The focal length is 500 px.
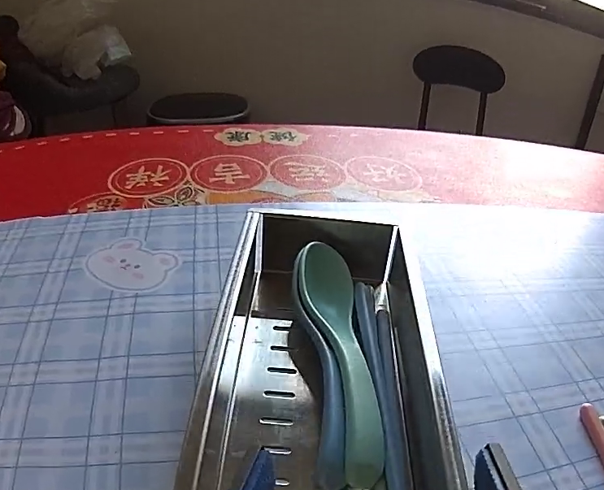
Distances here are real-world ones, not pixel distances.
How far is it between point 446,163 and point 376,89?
2.752 feet

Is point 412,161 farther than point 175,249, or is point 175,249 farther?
point 412,161

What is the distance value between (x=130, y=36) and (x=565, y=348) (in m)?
1.177

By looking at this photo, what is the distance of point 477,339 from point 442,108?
1.157 metres

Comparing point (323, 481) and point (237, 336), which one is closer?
point (323, 481)

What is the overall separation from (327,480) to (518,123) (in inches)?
57.39

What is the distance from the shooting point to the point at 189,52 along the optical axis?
1.161m

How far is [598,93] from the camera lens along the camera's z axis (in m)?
1.369

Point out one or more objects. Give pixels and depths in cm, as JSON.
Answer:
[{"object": "steel tray", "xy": [451, 461], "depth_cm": 15.4}, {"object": "green spoon", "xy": [362, 402], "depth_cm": 19.8}]

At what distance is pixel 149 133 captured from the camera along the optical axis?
533 mm

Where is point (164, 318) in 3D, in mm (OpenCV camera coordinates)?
(-78, 39, 273)

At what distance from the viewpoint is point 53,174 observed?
0.439 metres

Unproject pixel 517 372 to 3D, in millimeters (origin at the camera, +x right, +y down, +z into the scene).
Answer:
(118, 68, 250)

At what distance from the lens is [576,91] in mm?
1369

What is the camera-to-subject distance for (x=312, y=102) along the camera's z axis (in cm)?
127.8

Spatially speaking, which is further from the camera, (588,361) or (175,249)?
(175,249)

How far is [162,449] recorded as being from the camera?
7.78 inches

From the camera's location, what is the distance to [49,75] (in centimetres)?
84.5
